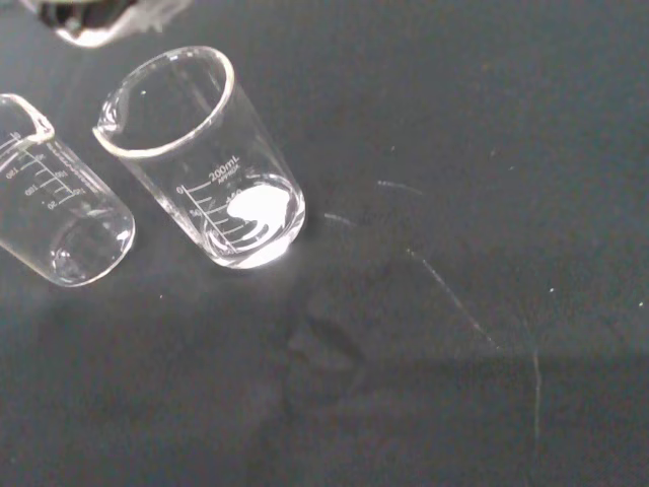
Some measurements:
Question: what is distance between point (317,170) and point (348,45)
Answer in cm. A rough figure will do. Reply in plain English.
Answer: 11 centimetres

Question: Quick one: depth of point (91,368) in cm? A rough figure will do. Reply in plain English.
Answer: Point (91,368) sits about 33 centimetres away.

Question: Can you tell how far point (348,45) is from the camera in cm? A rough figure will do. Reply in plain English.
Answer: 41 centimetres.

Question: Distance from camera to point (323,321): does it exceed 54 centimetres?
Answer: Nope.

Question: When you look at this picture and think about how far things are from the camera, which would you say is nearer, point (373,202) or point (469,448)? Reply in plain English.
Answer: Point (469,448) is closer.

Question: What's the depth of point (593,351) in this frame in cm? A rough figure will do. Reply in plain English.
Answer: 25 centimetres.

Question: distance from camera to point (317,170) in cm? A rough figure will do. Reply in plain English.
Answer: Its depth is about 35 centimetres.

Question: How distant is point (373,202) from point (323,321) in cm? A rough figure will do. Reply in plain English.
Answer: roughly 7 centimetres

